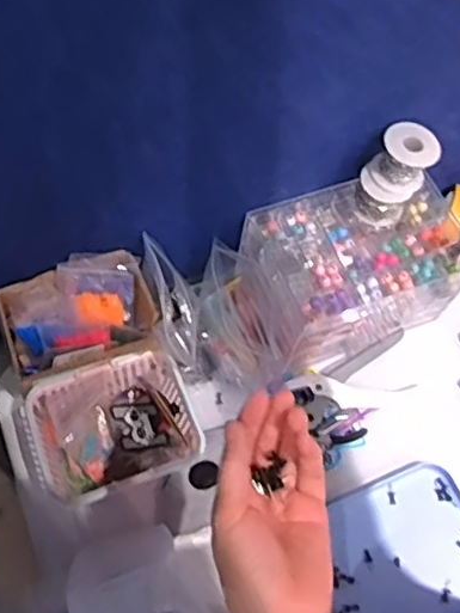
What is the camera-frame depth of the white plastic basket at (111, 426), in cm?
73.6
